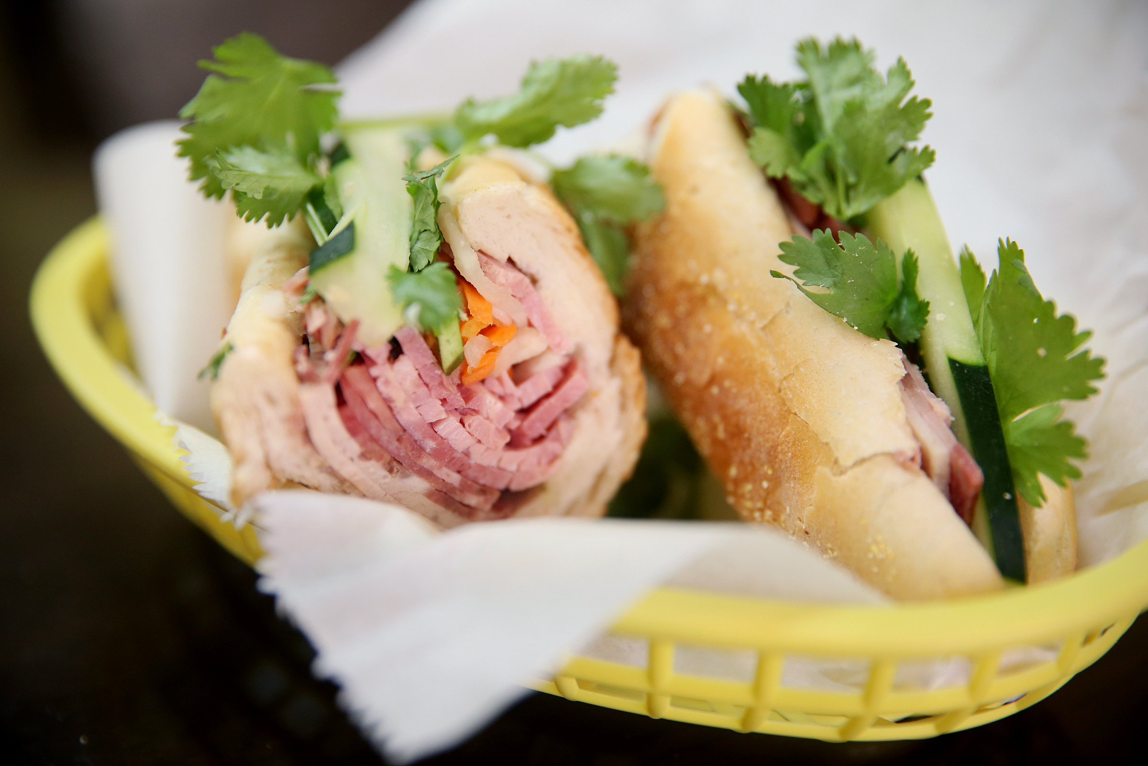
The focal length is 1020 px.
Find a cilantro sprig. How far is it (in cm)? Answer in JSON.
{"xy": [1030, 369], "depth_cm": 19.2}
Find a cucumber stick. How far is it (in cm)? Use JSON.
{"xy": [957, 364], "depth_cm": 20.3}
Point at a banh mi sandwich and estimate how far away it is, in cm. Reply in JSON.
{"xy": [855, 339], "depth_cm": 21.3}
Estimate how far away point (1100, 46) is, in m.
0.292
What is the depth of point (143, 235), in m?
0.277
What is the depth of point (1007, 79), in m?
0.301
